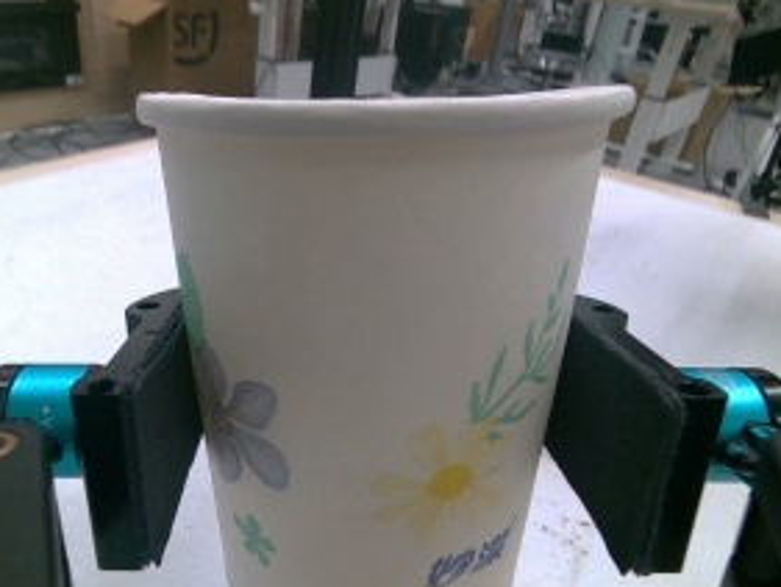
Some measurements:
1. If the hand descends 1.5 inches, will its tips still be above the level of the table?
yes
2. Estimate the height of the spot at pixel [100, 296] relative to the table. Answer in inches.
It's 0.0 inches up.
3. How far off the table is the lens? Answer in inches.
It's 5.4 inches up.
